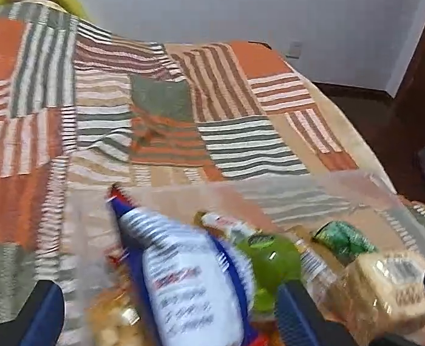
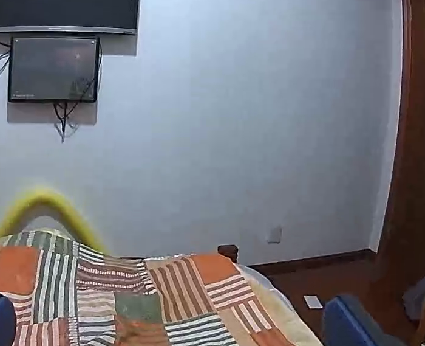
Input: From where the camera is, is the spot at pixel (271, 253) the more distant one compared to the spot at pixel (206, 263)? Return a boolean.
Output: True
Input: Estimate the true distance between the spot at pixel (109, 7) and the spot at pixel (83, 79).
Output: Approximately 34.7 cm.
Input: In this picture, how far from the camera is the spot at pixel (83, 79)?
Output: Approximately 150.8 cm.
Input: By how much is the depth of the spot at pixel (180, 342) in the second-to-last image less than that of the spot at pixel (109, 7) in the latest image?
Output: 135.2 cm.
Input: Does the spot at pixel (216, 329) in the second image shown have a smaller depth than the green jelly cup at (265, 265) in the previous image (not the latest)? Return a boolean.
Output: False
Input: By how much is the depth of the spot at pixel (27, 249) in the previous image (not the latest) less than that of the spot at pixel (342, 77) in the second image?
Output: 184.3 cm.
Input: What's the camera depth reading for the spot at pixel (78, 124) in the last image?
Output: Approximately 161.0 cm.
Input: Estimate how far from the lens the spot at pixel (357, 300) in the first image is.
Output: Approximately 21.2 cm.
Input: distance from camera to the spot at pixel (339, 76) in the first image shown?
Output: Approximately 209.4 cm.
